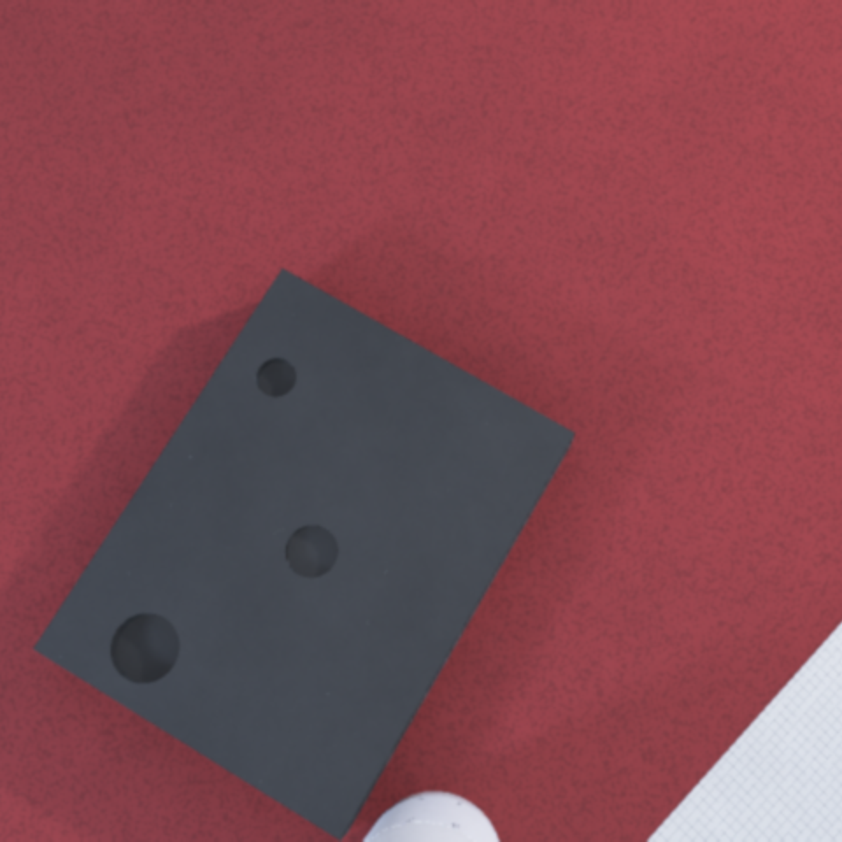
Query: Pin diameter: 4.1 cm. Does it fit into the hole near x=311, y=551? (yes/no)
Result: no
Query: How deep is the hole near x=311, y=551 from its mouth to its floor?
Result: 0.4 cm
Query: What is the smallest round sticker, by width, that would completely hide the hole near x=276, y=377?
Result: 1.6 cm
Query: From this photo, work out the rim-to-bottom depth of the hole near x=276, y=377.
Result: 0.5 cm
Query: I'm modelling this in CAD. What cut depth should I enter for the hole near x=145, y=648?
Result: 0.8 cm
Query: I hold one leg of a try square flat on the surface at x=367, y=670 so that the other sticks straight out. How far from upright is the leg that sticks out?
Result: 0°
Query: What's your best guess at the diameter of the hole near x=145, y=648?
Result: 2.5 cm
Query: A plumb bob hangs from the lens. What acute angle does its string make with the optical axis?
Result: 13°
